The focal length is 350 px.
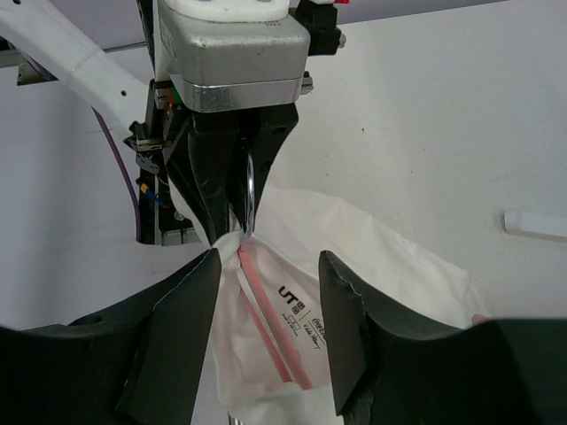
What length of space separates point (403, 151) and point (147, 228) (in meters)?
0.42

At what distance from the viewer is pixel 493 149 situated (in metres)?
0.55

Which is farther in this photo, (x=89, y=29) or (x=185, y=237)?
(x=89, y=29)

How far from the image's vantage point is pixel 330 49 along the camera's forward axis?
0.12 meters

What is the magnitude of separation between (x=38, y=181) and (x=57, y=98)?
174 millimetres

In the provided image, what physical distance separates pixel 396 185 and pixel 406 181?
0.02 metres

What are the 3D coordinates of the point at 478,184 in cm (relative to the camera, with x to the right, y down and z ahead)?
(29.6, -5.0, 52.3)

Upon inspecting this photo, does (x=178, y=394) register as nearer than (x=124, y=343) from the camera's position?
No

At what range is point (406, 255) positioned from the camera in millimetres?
488

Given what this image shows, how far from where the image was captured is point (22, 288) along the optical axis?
1.668 feet

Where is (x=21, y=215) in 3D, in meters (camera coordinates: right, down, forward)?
(-0.424, -0.004, 0.555)

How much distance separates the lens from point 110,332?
0.200 feet

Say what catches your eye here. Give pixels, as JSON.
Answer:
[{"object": "thin pink hanger", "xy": [265, 328]}]

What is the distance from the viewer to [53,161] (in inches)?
23.24

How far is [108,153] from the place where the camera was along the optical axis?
58.9 centimetres

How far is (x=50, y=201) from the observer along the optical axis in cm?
56.1

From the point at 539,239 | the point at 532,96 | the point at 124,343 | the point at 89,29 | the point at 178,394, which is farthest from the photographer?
the point at 89,29

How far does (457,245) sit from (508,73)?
0.35 meters
